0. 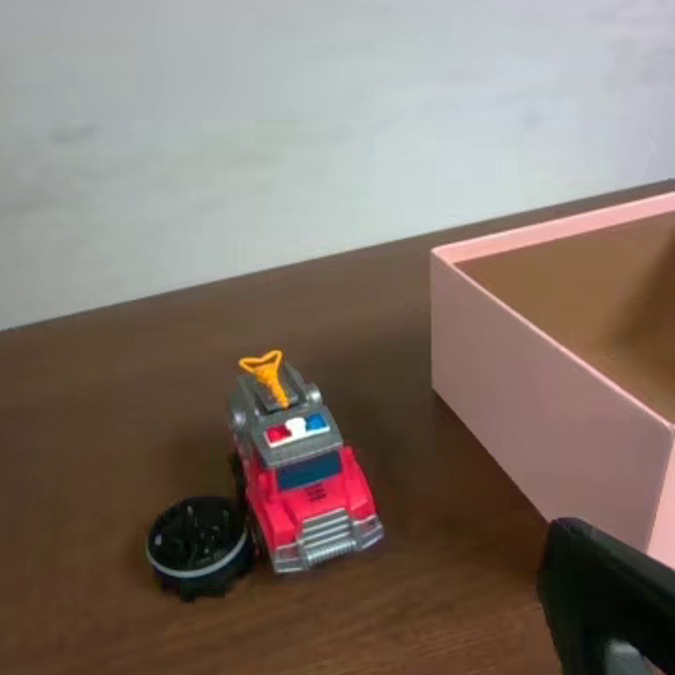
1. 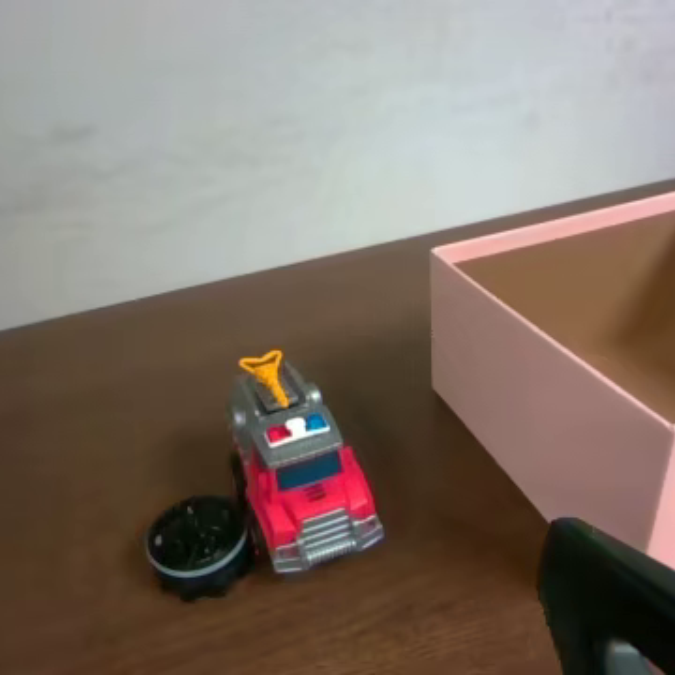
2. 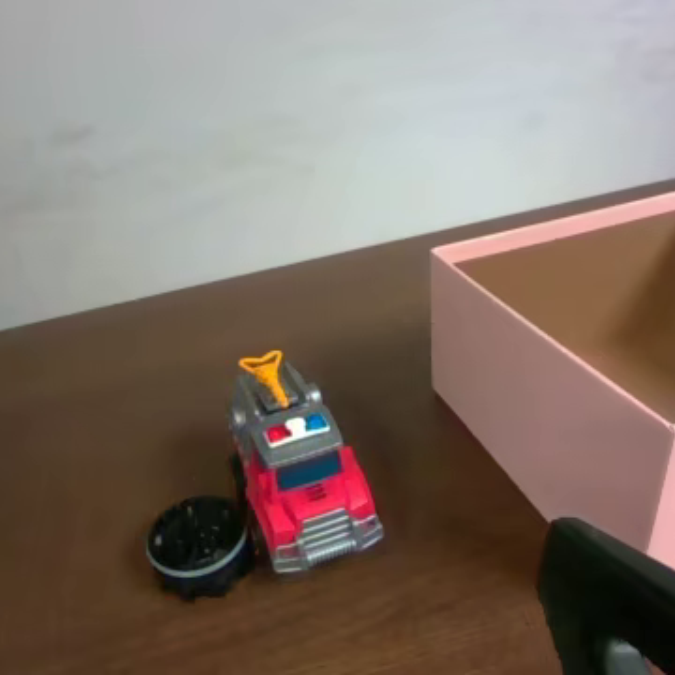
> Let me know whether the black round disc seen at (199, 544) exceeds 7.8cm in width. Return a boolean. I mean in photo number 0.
false
